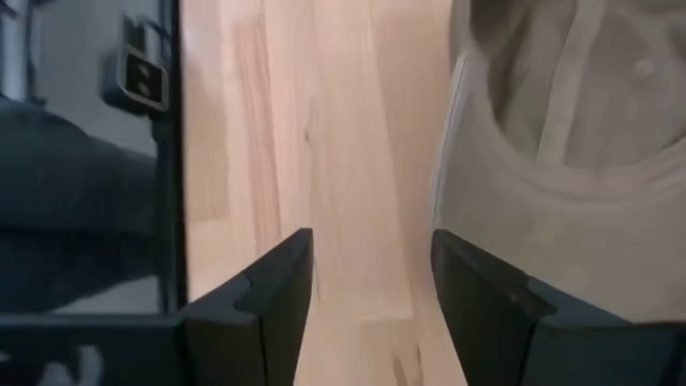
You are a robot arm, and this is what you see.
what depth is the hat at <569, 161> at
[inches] Approximately 8.6 in.
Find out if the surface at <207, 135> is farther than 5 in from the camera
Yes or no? Yes.
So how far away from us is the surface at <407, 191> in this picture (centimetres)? 24.7 cm, roughly.
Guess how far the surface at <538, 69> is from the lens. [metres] Estimated at 0.221 m.
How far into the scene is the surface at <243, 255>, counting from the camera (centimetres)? Around 28.0 cm.
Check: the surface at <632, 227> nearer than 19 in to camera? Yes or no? Yes.
